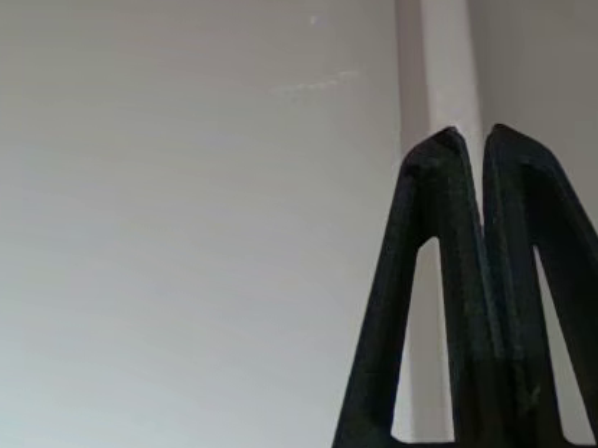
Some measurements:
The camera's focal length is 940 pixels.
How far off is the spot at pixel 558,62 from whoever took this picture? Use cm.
39.6 cm

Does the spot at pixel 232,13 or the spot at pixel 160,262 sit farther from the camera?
The spot at pixel 232,13

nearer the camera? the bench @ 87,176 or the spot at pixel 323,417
The spot at pixel 323,417

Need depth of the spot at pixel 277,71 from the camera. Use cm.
35.1 cm

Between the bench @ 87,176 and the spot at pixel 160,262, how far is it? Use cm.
4.4 cm

